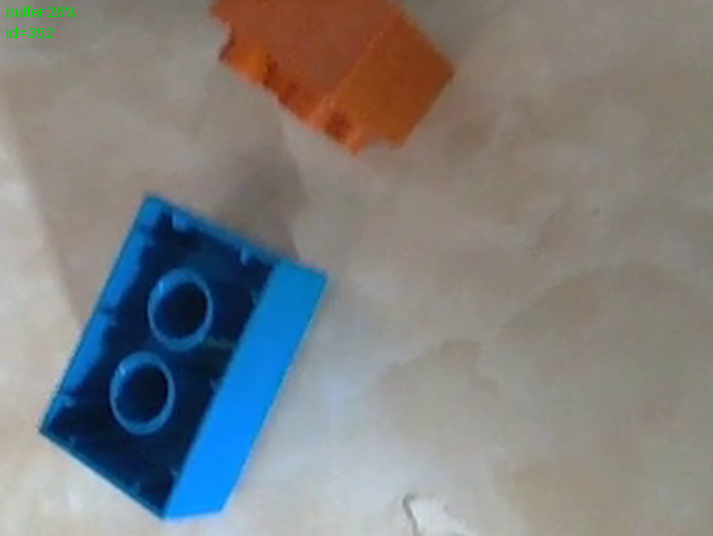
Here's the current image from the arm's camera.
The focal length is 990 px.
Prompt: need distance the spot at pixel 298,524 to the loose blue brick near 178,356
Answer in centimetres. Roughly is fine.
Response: 4 cm

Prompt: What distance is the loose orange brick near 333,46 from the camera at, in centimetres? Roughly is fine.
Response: 16 cm

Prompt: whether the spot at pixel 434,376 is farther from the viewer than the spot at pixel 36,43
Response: no

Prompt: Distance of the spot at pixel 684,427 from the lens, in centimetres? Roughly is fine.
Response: 16 cm

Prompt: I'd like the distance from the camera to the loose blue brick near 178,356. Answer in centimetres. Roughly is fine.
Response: 17 cm

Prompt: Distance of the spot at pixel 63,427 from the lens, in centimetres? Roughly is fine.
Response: 18 cm

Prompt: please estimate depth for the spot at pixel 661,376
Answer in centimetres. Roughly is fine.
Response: 16 cm

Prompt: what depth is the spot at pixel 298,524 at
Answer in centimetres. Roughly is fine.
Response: 18 cm

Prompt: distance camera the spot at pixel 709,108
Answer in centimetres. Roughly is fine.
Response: 16 cm

